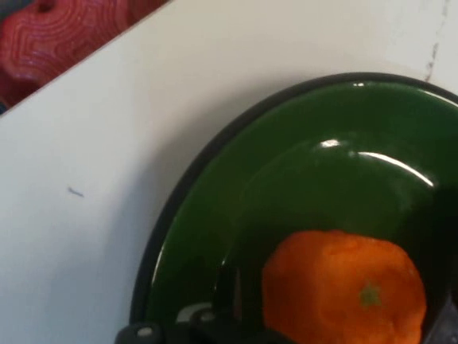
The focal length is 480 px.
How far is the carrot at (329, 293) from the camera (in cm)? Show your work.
Physical size ≈ 6.5 cm
Edge pixels: (261, 293), (425, 293)
Size in pixels = 425 - 261 = 164 px
Distance = focal length * physical size / size in pixels = 480 * 6.5 / 164 = 19.0 cm
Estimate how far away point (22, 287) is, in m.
0.19
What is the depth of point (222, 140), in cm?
19.2
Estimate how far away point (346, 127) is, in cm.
22.9
